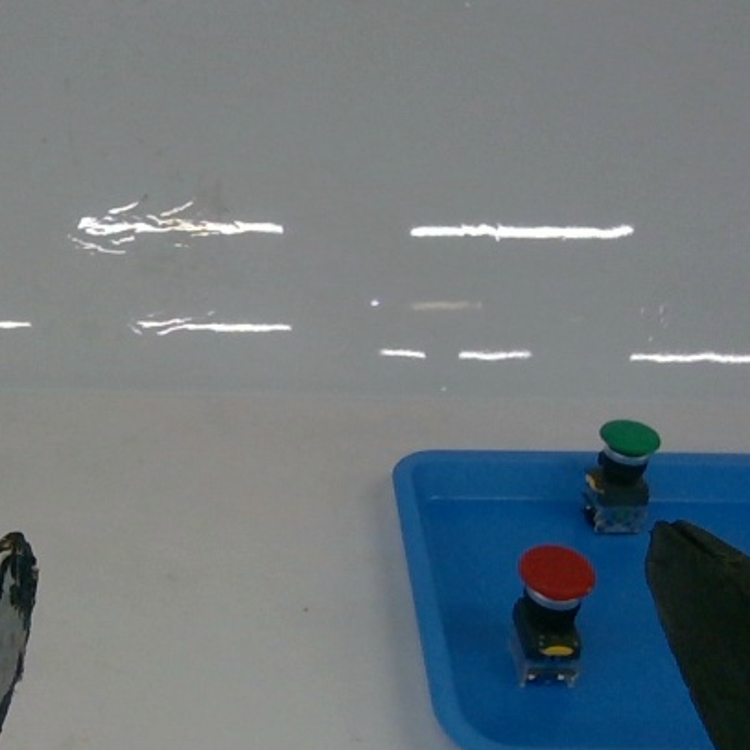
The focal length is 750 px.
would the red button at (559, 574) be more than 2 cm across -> Yes.
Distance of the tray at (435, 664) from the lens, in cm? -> In camera coordinates, the tray at (435, 664) has a depth of 39.3 cm.
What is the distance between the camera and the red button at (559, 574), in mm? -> The red button at (559, 574) has a depth from the camera of 386 mm.
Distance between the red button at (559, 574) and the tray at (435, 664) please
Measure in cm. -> As the crow flies, the red button at (559, 574) to the tray at (435, 664) is 8.1 cm.
